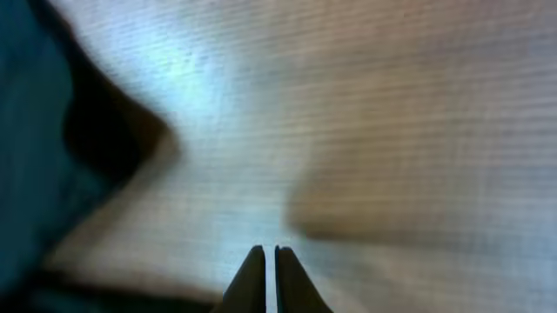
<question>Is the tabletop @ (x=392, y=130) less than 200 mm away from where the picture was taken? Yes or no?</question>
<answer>yes</answer>
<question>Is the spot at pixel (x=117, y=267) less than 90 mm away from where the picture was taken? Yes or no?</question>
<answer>no</answer>
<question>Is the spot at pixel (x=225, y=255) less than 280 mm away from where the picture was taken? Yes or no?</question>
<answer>yes</answer>
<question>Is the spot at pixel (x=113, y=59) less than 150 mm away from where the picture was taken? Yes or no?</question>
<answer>yes</answer>
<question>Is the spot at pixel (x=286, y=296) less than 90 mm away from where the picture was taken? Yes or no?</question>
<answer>yes</answer>
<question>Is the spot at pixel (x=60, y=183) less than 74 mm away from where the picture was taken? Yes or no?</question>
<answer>no</answer>
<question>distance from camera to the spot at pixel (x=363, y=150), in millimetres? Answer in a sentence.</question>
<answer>That's 90 mm.</answer>
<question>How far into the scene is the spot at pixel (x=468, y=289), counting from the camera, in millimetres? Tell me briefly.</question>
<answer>Looks like 91 mm.</answer>
